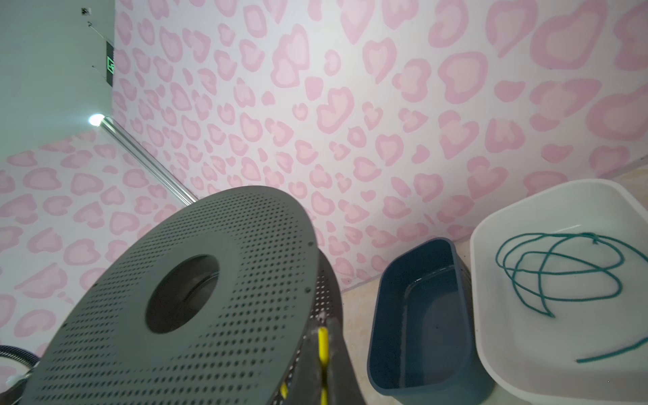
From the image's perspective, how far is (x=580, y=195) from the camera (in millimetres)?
288

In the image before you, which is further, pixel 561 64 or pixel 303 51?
pixel 303 51

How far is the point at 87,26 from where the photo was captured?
4.961ft

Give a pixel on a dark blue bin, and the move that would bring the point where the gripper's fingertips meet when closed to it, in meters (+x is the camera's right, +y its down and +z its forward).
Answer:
(379, 333), offset (0.100, 0.159, 0.297)

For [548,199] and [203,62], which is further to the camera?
[203,62]

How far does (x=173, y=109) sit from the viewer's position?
2.182 feet

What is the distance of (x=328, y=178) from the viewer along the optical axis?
56.8 centimetres

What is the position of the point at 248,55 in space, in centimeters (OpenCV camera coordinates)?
(-16.1, -30.5, 49.8)

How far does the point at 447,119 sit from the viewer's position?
0.40m

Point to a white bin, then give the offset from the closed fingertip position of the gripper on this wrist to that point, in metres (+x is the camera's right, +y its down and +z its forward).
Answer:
(491, 316), offset (0.210, 0.079, 0.185)

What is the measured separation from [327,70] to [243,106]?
0.24 m

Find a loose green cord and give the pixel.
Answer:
[561, 273]

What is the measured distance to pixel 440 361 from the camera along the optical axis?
333 millimetres

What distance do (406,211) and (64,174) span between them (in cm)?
97.0

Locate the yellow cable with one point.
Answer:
(322, 345)

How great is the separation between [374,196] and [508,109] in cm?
27.9

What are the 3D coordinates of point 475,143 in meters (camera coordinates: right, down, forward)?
(0.274, -0.100, 0.404)

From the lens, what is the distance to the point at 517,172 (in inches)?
15.76

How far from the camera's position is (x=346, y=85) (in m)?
0.45

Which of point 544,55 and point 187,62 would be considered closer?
point 544,55

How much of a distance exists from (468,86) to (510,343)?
0.35 m
